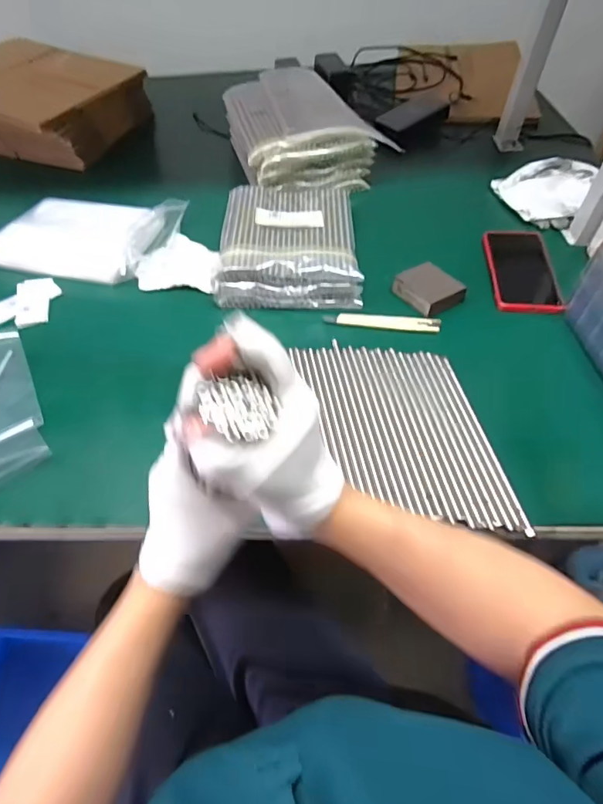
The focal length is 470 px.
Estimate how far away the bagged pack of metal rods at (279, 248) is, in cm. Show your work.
Opposite edges: (216, 277), (364, 277)
Actual size ≈ 21.4 cm
Size in pixels = 364 − 216 = 148 px
Depth = focal length × actual size ÷ size in pixels = 470 × 21.4 ÷ 148 = 68.0 cm
